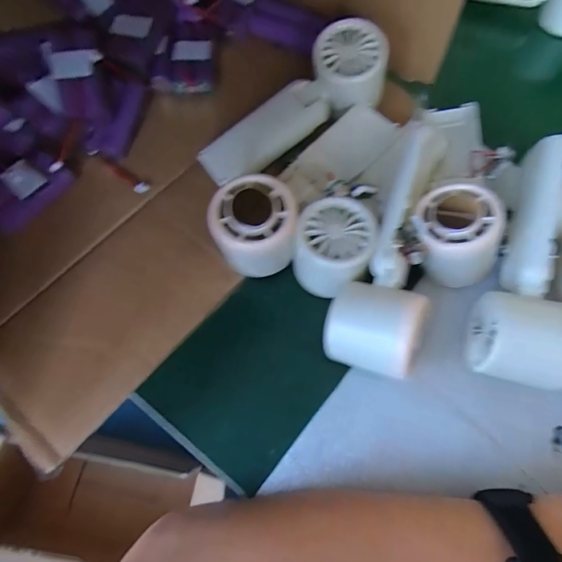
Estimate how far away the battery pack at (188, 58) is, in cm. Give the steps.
Edges: (184, 21), (184, 95)
Real span ≈ 6.5 cm
Span in the image = 95 - 21 = 74 px
Focal length ≈ 380 px
Depth = focal length * real span / span in the image = 380 * 6.5 / 74 = 33.4 cm
